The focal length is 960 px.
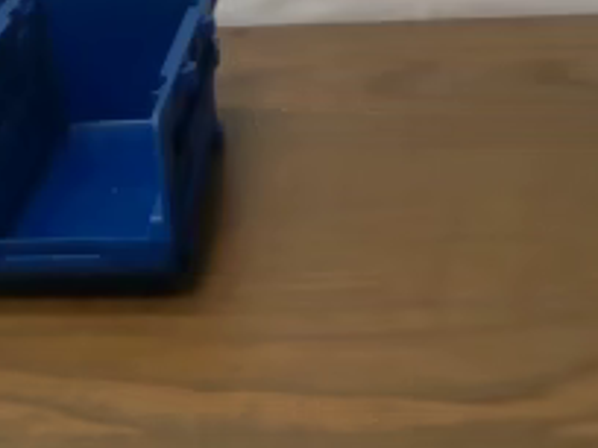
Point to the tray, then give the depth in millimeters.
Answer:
[83, 174], 454 millimeters

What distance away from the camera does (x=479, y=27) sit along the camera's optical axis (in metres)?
0.573

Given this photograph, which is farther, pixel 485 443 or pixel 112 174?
pixel 112 174

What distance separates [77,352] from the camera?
0.360 m

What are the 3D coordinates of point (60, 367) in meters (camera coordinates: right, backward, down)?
(-0.087, -0.354, 0.052)

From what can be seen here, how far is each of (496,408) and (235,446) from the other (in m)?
0.087

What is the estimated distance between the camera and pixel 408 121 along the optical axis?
0.487 metres

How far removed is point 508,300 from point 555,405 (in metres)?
0.055

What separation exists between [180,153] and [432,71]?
20.6cm

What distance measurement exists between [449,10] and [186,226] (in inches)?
11.04

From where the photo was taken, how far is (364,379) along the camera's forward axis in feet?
1.120

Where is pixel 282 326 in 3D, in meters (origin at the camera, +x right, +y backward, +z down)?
(-0.006, -0.365, 0.038)

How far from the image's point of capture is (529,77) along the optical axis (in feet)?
1.702

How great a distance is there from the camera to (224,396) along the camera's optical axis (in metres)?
0.337

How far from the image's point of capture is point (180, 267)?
0.368m

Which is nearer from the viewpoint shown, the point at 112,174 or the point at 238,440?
the point at 238,440

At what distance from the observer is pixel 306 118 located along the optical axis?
1.629 ft
